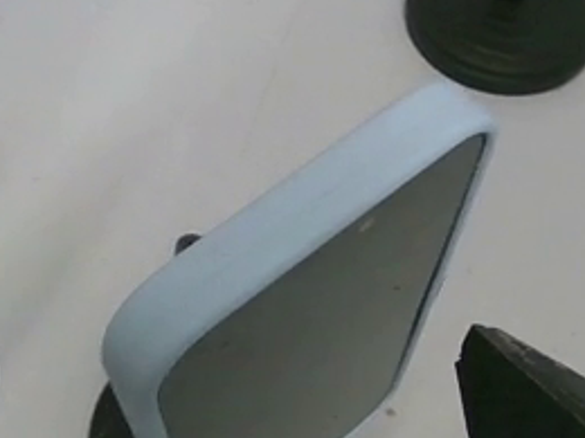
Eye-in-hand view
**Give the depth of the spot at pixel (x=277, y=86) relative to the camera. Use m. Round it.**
0.50 meters

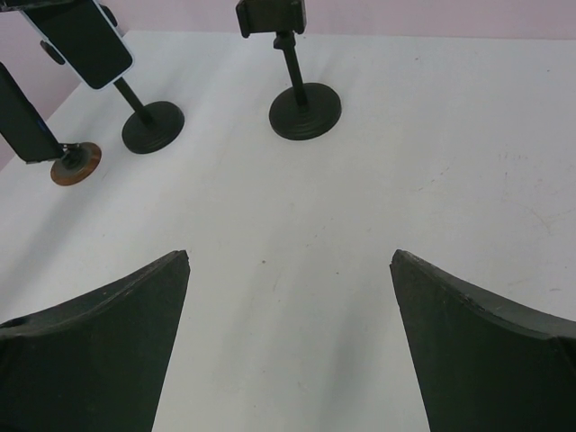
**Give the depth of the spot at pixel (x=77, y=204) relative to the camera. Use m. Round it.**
0.56 meters

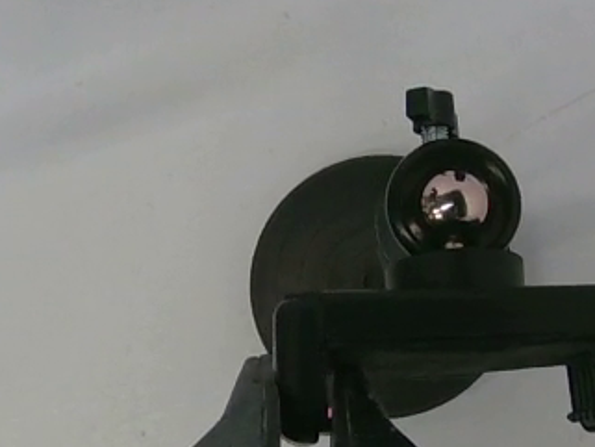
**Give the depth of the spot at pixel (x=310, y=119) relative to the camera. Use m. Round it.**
0.33 meters

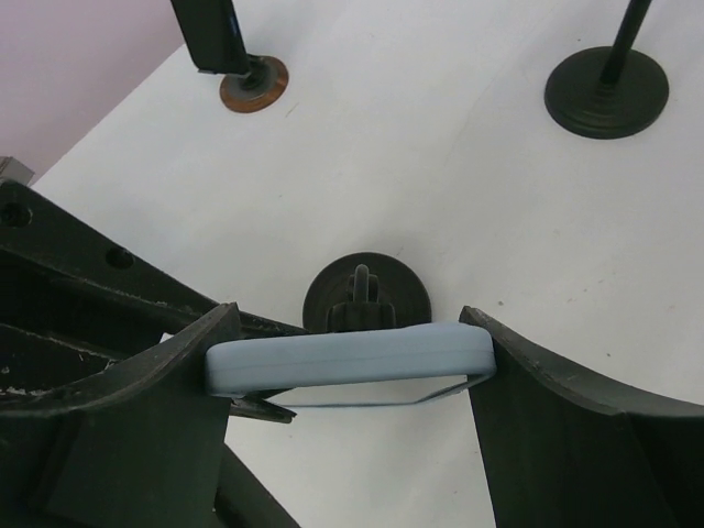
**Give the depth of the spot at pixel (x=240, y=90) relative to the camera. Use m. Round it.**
0.54 meters

